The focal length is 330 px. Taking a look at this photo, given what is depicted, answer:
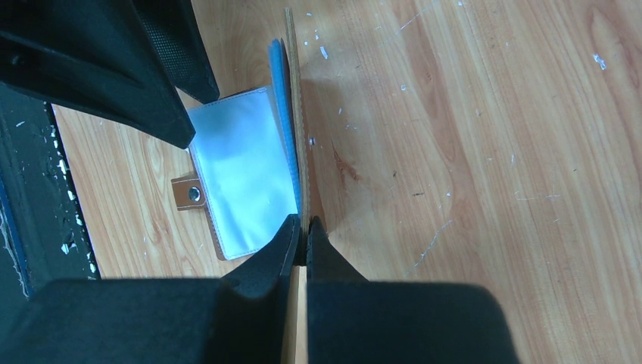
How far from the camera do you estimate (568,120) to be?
179 millimetres

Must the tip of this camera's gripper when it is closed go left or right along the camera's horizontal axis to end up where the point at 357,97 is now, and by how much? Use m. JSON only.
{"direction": "right", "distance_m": 0.030}

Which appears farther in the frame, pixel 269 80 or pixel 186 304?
pixel 269 80

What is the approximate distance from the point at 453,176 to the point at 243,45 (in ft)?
0.52

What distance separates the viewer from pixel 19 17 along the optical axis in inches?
4.69

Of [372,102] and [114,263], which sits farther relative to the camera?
[114,263]

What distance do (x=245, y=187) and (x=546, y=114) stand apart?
0.18m

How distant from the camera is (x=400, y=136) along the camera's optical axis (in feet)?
0.65

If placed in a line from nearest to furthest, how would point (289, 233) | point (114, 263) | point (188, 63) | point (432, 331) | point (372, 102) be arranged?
point (432, 331)
point (289, 233)
point (188, 63)
point (372, 102)
point (114, 263)

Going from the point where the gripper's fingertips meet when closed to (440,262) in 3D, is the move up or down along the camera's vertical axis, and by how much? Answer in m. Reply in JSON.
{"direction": "down", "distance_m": 0.030}

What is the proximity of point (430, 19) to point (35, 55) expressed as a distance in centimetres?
19.7

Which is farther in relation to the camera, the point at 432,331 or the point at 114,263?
the point at 114,263

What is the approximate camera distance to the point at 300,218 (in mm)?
137

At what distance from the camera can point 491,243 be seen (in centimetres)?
18.9

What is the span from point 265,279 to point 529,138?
176mm

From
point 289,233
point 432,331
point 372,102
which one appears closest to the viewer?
point 432,331

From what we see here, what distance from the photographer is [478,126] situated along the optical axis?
0.19 m

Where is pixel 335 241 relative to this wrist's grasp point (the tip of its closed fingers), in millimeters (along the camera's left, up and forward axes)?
(-17, -20, 59)

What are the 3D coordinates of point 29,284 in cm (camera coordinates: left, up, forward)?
(23.0, -8.3, 25.7)

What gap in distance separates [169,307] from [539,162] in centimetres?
20.7

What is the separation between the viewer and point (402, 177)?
0.20 m

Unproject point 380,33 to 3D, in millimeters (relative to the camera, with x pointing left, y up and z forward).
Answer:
(-38, 89, 197)

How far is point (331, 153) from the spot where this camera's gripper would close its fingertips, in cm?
6.9

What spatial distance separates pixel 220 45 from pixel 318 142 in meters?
0.09

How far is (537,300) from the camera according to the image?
186 millimetres

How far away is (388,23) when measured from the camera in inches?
7.71

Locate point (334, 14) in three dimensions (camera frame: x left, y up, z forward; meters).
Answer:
(-0.010, 0.103, 0.202)
